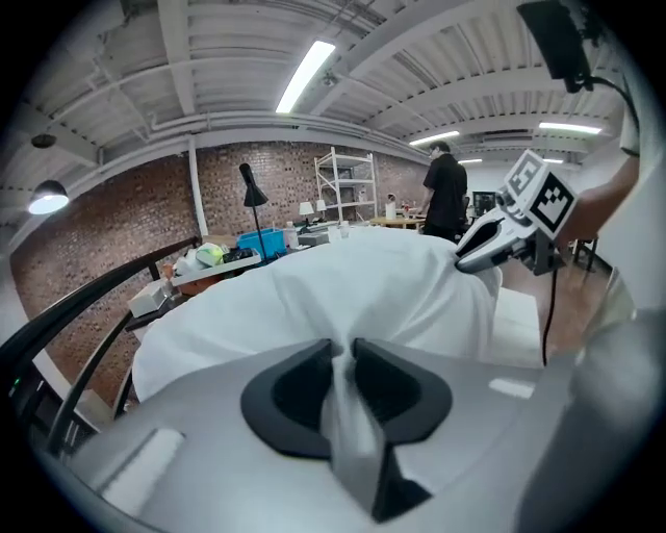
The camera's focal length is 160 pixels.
**Range to the point at (413, 159)? [metres]**
4.38m

**Range to the point at (240, 217)? [metres]**
2.33m

**Range to the point at (335, 204)? [metres]**
2.91m

**Range to the point at (231, 157)? [metres]**
2.01m

**Range to the point at (297, 118)? [metres]**
2.02m

**Range to the point at (330, 227)? [metres]**
1.20m

